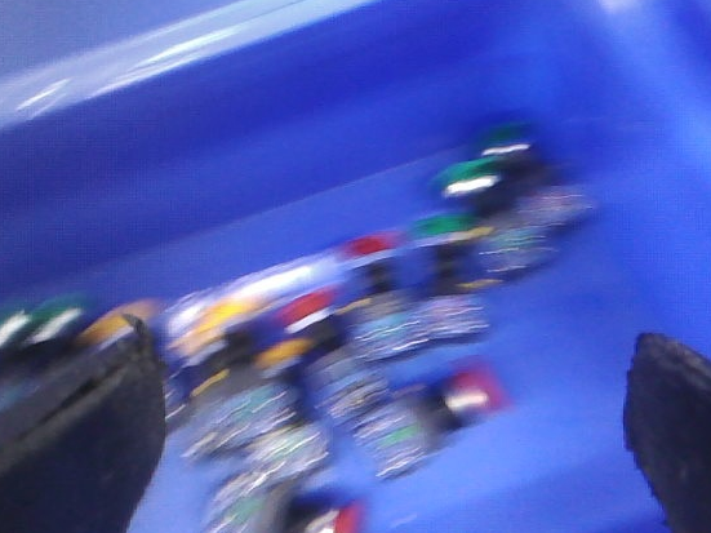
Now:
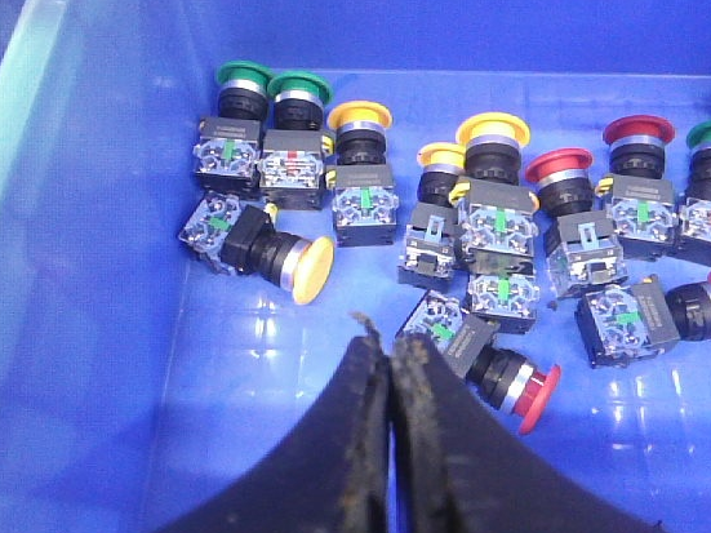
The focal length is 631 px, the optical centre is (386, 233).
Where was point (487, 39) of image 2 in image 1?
[214, 206]
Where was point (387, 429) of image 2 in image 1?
on the gripper
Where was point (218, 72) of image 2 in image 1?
out of view
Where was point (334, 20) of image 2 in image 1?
[62, 244]
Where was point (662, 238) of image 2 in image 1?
[410, 345]
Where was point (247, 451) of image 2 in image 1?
out of view
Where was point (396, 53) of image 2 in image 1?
[140, 242]
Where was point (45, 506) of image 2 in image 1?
out of view
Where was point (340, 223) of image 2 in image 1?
hidden
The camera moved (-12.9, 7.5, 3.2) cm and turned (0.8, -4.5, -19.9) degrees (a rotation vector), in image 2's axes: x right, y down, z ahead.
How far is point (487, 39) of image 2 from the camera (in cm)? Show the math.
In image 1: (214, 206)
Lens distortion: small
Without the rotation = (214, 206) rotated by (-0.8, 4.5, 19.9) degrees = (283, 168)
Shift in x = 283 − 487 = -204 px
Pixels from centre = 283 − 386 = -103 px
Depth = (focal length × move right − pixels from centre × move ahead) ÷ shift = (631 × (-12.9) − (-103) × 3.2) ÷ (-204) = (-8139.9 − (-329.6)) ÷ (-204) = -7810.3 ÷ (-204) = 38.3 cm
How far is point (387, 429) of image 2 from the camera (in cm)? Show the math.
In image 1: it moves with the camera, so can't triangulate
Depth ≈ 10.6 cm
